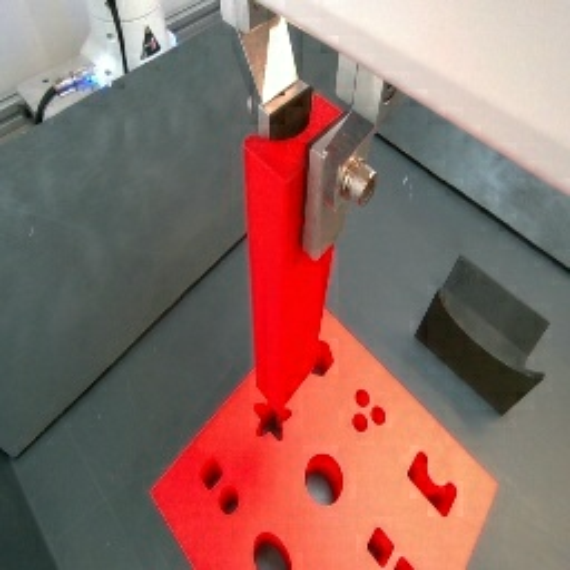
Is point (x=435, y=263) nearer to the point the photo was taken from than point (x=323, y=339)?
Answer:
no
distance from camera to point (x=310, y=52)? In inches, please.
Answer:
about 19.2 in
Need depth of point (x=439, y=413) from the camera. In inches, please.
Answer:
about 15.9 in
Give me the depth of point (x=379, y=250). In inches, please.
Answer:
about 20.3 in
Point (x=493, y=502) and point (x=34, y=65): which is further from the camera?
Answer:
point (x=34, y=65)
In three-dimensional space, how far apart are point (x=379, y=250) and point (x=34, y=65)? In inches, please.
Answer:
about 27.6 in
